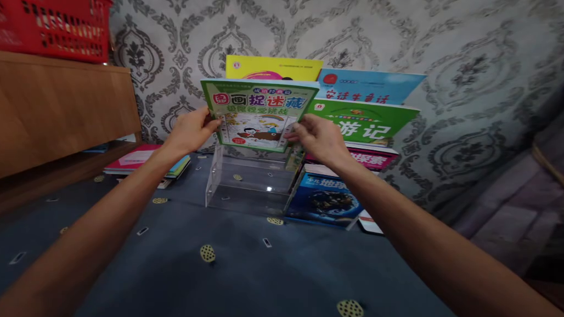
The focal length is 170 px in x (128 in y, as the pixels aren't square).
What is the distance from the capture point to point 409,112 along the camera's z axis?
0.354 m

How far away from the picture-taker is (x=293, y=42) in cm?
50.7

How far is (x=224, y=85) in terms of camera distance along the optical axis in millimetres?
228

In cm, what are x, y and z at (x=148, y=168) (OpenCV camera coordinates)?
(-18.4, 2.0, 20.7)

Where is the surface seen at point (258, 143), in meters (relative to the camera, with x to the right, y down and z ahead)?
(-0.055, -0.046, 0.405)

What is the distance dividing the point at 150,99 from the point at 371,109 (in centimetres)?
73.7

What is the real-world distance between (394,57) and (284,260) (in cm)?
75.3

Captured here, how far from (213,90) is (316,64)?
20.4 centimetres

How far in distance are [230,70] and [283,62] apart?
10.3 cm

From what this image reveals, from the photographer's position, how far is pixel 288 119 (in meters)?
0.320

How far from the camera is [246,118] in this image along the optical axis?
0.315m

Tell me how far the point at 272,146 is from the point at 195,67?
1.566 ft

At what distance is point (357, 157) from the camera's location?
38.7 cm

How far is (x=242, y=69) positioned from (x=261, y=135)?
0.178m

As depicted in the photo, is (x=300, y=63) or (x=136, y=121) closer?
(x=300, y=63)

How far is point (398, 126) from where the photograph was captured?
0.378 metres

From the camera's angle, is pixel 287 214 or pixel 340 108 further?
pixel 287 214

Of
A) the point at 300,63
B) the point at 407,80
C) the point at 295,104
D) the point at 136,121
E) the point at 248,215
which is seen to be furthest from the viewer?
the point at 136,121

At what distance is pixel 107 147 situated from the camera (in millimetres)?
535

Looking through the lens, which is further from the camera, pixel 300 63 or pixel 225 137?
pixel 225 137

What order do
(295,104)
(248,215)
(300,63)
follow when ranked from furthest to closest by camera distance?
(248,215)
(300,63)
(295,104)

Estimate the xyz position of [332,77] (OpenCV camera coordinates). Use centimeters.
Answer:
(9.1, -19.9, 33.7)

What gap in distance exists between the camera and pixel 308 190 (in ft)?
1.323
